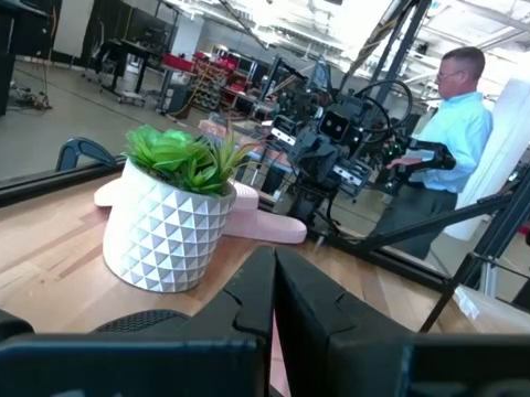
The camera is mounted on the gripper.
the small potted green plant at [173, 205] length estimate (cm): 17.6
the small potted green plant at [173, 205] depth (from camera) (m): 0.361
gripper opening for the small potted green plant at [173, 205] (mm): 113
